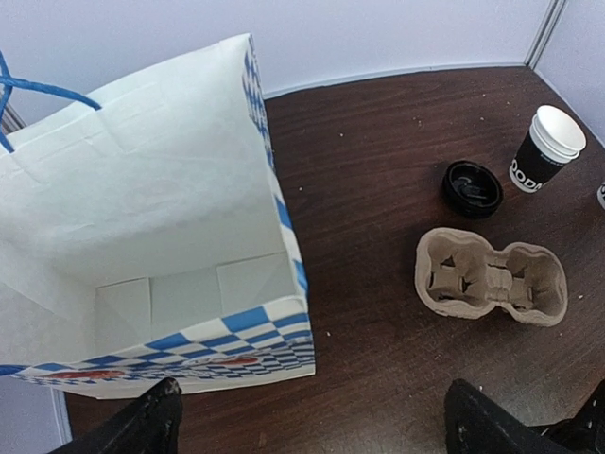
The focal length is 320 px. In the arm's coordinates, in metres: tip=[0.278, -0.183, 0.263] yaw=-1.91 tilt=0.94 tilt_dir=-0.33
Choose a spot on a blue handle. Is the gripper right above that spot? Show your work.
Blue handle: pixel (49, 89)
Spot straight below the gripper: (315, 401)
Offset right in the picture ≈ -0.142 m
Offset up in the picture ≈ 0.125 m
Picture right, in the arm's axes = (cos(yaw), sin(yaw)) = (cos(-1.91), sin(-1.91)) = (-0.333, -0.943)
Picture up, in the arm's axes = (-sin(yaw), cos(yaw)) = (0.943, -0.333)
Move = offset right × picture right + offset up × picture up = -0.142 × (-0.333, -0.943) + 0.125 × (0.943, -0.333) = (0.165, 0.092) m
Goal = tip + move = (0.278, -0.183) + (0.165, 0.092) = (0.443, -0.091) m
Length of the move = √(0.165² + 0.092²) = 0.189 m
Lined up (within 0.02 m)? 0.189 ≥ 0.02, so no
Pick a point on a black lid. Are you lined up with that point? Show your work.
Black lid: pixel (471, 188)
Spot straight below the gripper: (315, 401)
Offset right in the picture ≈ 0.221 m
Offset up in the picture ≈ 0.264 m
Picture right, in the arm's axes = (cos(yaw), sin(yaw)) = (cos(-1.91), sin(-1.91)) = (-0.333, -0.943)
Picture up, in the arm's axes = (-sin(yaw), cos(yaw)) = (0.943, -0.333)
Move = offset right × picture right + offset up × picture up = 0.221 × (-0.333, -0.943) + 0.264 × (0.943, -0.333) = (0.175, -0.296) m
Goal = tip + move = (0.278, -0.183) + (0.175, -0.296) = (0.453, -0.479) m
Length of the move = √(0.175² + (-0.296)²) = 0.344 m
Lined up (within 0.02 m)? 0.344 ≥ 0.02, so no
